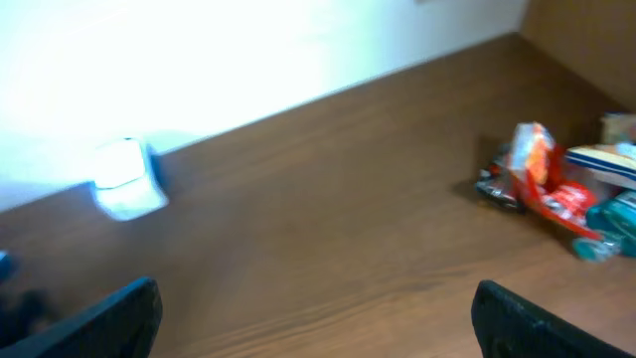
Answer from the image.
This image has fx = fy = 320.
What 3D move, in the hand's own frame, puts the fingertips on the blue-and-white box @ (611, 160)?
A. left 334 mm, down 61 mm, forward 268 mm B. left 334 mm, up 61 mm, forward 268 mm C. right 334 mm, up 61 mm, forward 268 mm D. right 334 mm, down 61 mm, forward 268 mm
D

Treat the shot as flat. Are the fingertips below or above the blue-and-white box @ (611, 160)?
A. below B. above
A

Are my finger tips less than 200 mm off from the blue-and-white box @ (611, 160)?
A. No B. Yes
A

